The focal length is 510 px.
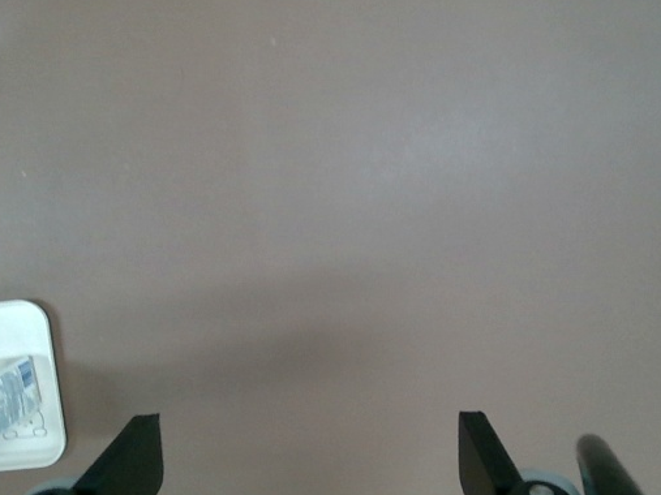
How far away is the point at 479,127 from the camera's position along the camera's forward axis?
1.964 feet

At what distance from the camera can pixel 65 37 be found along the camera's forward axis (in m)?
0.63

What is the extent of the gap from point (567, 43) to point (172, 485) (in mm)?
744

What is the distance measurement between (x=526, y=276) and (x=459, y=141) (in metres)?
0.18

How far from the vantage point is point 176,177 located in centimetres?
63.3

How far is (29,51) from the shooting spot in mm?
634

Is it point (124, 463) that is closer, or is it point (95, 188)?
point (124, 463)

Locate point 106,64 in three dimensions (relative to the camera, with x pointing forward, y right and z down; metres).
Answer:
(0.628, -0.279, -0.229)

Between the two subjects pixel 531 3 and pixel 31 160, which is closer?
pixel 531 3

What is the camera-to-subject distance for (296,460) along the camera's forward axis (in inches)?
25.74

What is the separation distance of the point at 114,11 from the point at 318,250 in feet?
1.28

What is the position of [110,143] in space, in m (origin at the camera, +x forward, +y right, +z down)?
(0.637, -0.277, -0.131)

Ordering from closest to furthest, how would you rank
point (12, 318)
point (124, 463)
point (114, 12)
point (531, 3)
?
point (124, 463) → point (531, 3) → point (114, 12) → point (12, 318)

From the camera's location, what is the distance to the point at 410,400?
0.64 meters

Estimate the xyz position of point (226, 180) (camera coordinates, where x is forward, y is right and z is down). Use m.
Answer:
(0.629, -0.129, -0.084)

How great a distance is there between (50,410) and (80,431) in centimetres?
4.7

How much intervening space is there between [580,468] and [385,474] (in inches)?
22.68

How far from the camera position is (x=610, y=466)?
0.12 m

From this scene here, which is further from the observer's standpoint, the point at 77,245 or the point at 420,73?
the point at 77,245

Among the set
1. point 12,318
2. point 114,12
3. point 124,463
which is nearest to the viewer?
point 124,463

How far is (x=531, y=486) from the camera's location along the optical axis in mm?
109

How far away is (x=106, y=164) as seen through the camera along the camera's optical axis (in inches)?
25.17

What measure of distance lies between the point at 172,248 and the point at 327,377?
0.836 feet
